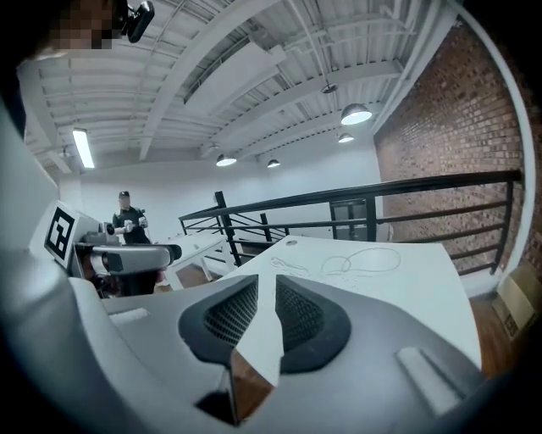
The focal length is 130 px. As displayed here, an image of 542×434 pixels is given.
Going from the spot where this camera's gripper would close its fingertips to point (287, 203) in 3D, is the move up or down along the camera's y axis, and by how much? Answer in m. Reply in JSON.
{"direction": "up", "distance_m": 0.133}

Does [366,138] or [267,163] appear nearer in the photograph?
[366,138]

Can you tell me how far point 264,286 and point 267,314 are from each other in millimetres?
119

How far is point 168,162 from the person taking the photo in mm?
2944

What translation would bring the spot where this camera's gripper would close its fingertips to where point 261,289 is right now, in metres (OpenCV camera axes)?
(-0.023, 0.204, 0.288)

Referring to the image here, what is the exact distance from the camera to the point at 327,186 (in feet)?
16.664

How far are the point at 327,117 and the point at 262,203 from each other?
152.30 inches

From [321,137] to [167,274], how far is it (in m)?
6.016

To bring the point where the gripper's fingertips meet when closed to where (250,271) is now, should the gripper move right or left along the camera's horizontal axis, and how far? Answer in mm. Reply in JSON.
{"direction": "left", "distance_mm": 79}

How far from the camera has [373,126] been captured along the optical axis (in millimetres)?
3040

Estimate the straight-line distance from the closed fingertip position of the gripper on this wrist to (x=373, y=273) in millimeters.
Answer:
420

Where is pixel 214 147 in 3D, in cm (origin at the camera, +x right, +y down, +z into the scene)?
(-145.1, -173.3, 297.7)

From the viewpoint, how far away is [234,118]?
102.47 inches

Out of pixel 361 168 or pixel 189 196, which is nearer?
pixel 189 196

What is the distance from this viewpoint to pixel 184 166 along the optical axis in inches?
132.32

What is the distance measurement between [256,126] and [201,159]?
2.088 meters

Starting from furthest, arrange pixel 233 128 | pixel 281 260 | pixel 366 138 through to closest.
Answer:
pixel 366 138
pixel 233 128
pixel 281 260

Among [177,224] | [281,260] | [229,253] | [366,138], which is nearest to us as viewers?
[281,260]

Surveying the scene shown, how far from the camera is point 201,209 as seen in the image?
12.614ft

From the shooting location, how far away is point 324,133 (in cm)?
453.2

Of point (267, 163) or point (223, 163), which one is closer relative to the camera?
point (223, 163)

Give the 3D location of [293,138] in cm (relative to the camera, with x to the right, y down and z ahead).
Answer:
(98.0, -315.5, 490.9)

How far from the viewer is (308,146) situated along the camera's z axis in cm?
499.6

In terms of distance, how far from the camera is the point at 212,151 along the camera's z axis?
412.9 cm

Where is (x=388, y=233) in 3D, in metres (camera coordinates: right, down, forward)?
(3.960, 0.678, 3.367)

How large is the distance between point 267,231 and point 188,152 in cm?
362.2

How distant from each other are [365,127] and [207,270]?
647.7cm
